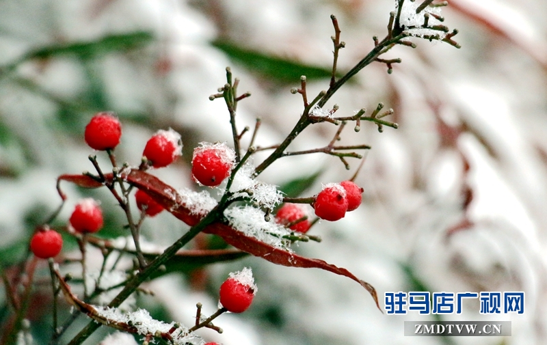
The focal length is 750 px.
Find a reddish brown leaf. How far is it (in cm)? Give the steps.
Pixel: (217, 229)
Endpoints: (63, 175), (375, 295)
Size in pixels = sqrt((375 - 63)^2 + (295 - 175)^2) = 334 px
Real size ≈ 7.0 cm
Depth = focal length * real size / size in pixels = 750 * 7.0 / 334 = 15.7 cm
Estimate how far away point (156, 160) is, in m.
0.167
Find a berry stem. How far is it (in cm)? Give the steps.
Pixel: (329, 94)
Endpoints: (254, 175), (403, 0)
Size in pixels = sqrt((403 - 254)^2 + (175 - 0)^2) = 230 px
Real size ≈ 4.5 cm
Depth = focal length * real size / size in pixels = 750 * 4.5 / 230 = 14.7 cm
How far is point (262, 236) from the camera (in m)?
0.157
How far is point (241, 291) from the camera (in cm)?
15.7
